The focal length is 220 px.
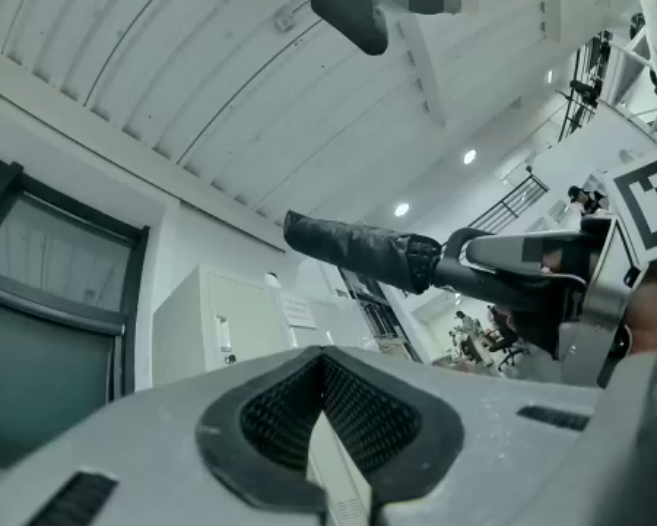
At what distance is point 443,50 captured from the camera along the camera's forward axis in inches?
41.31

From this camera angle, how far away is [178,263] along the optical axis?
1.056 meters

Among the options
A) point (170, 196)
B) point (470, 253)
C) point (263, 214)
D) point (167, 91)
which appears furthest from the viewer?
point (263, 214)

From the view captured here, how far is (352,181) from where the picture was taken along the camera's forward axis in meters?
1.921

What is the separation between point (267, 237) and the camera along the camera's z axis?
6.125 feet

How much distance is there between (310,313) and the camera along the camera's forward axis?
3.509 ft

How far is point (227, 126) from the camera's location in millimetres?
1147

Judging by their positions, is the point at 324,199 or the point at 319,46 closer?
the point at 319,46

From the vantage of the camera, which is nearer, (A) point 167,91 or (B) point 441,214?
(A) point 167,91

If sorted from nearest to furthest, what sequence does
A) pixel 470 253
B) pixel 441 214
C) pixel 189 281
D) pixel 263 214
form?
pixel 470 253 < pixel 189 281 < pixel 263 214 < pixel 441 214

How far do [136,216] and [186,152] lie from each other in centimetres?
52.6

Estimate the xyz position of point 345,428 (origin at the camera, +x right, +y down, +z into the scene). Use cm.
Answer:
(0.8, 7.7, 9.1)

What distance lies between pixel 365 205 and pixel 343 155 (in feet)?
1.552

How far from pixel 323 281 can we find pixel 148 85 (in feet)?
7.581

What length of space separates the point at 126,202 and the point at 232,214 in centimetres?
75.2

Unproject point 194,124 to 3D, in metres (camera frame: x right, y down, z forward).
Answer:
(-0.816, -0.834, 1.056)

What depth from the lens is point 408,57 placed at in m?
1.116

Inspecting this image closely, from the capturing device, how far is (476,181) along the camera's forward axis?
5.302 m

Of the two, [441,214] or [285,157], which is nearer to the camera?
[285,157]

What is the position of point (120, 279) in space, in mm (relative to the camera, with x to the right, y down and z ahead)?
(-1205, 128, 987)

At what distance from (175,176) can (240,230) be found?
2.132 feet

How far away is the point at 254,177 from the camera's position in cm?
153.4

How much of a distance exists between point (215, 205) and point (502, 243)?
1.657 m
